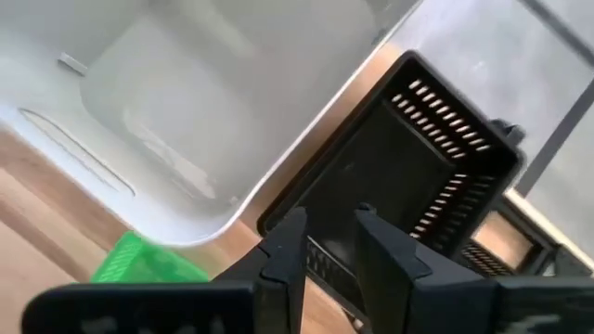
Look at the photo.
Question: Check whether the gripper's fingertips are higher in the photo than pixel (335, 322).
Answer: yes

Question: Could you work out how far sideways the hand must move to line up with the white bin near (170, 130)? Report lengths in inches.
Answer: left: 3.7 inches

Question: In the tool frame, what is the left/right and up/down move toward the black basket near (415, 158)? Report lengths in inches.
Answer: right: 3.2 inches; down: 0.9 inches

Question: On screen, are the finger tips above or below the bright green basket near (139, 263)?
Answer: above

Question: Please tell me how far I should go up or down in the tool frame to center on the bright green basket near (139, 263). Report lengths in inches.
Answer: down: 7.0 inches

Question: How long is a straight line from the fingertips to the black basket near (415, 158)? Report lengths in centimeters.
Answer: roughly 16.1 centimeters

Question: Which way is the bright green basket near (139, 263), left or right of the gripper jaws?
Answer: left

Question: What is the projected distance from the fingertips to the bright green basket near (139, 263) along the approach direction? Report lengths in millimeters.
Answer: roughly 200 millimeters

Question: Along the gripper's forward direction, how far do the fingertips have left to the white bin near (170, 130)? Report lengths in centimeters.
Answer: roughly 9.4 centimeters

